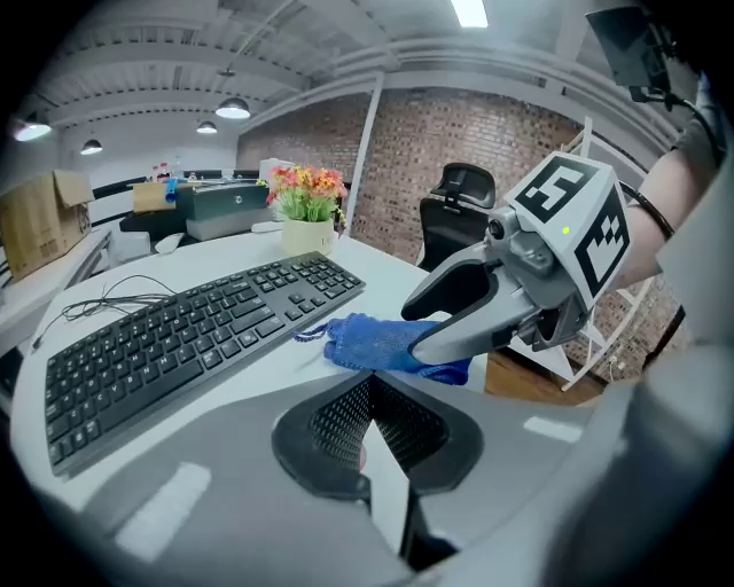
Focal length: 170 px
Depth reading at the spot at pixel (303, 247) (millimeters)? Say it as you would aloud.

Three hundred thirty-seven millimetres

Not the pixel distance, the real one: how far is the spot at pixel (342, 130) from the spot at pixel (303, 247) (millimeters)? Say it as you would aloud.

Two thousand seven hundred seventy-seven millimetres

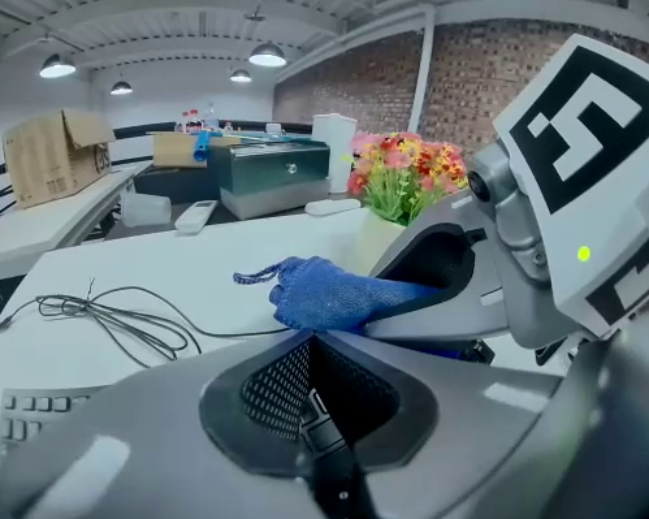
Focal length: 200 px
Depth reading at the spot at pixel (422, 77) (millimeters)? Say it as you would aloud.

One thousand four hundred three millimetres

Not the pixel distance, the real one: how far is the spot at pixel (436, 74) from the spot at pixel (467, 119) (millimeters)? Say it as you would aloud.

Six hundred three millimetres

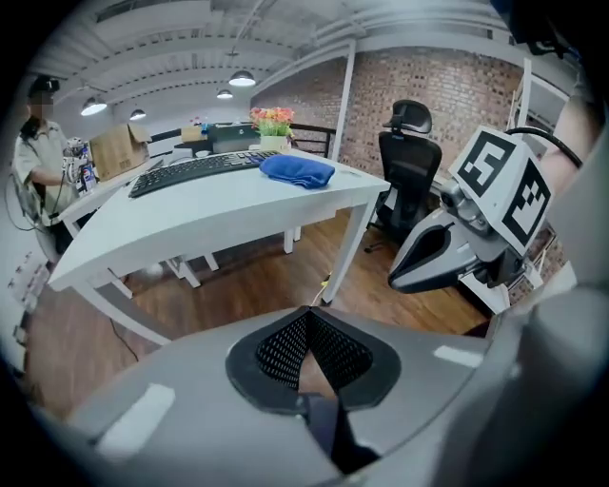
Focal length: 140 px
Depth reading at the spot at pixel (412, 160) (millimeters)? Say it as you would aloud.

Six hundred sixty-five millimetres

Not the pixel distance, the real one: how far is the spot at pixel (349, 311) from the spot at pixel (344, 140) (millimeters)? Say it as you would aloud.

Two thousand five hundred two millimetres

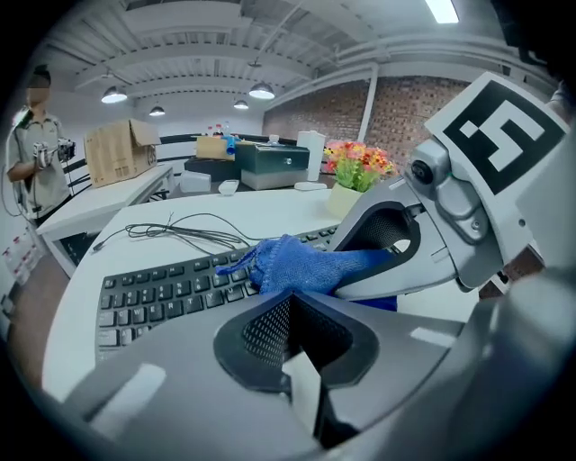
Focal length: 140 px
Depth reading at the spot at pixel (230, 246) (millimeters)? Say it as you would aloud.

One hundred ninety-seven millimetres

Not the pixel distance, the real one: how far is the spot at pixel (305, 291) from the spot at pixel (364, 242) (millimeters)? Say it as you would aloud.

Seventy-eight millimetres

